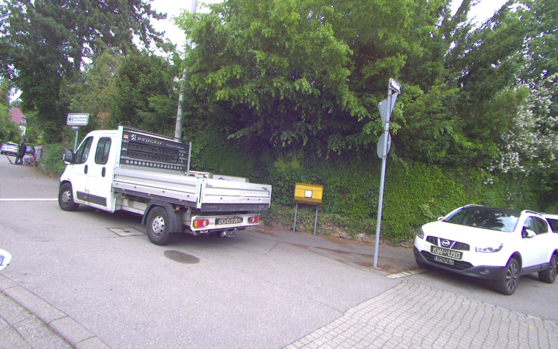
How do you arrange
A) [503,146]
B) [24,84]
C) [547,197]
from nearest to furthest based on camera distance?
[503,146]
[547,197]
[24,84]

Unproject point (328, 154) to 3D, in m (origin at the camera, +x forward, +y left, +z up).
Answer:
(9.03, -1.53, 0.85)

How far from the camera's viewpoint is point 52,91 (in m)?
17.3

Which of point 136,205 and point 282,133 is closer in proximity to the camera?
point 136,205

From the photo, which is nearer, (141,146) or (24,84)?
(141,146)

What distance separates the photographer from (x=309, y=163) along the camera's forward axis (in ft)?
29.5

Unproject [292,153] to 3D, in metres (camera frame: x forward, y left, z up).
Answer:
(8.98, -0.39, 0.87)

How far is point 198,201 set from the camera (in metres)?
4.81

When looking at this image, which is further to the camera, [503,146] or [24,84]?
[24,84]

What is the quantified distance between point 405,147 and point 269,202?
4614 millimetres

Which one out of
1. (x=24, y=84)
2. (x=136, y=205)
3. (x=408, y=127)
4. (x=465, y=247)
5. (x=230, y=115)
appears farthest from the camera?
(x=24, y=84)

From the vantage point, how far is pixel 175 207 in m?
5.40

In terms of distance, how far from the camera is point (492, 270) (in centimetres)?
515

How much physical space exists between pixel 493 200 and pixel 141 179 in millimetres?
10982

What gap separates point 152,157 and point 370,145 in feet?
19.7

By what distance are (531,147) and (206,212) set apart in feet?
39.1

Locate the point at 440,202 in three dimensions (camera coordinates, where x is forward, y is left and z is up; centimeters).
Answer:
(912, -510, -61)

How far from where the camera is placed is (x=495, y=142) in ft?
31.9

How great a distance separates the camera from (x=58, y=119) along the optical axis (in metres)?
17.7

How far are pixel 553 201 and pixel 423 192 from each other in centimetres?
1001

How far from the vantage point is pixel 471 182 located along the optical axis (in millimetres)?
9488

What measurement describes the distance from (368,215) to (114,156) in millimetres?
7182

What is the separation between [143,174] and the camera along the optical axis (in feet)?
22.4
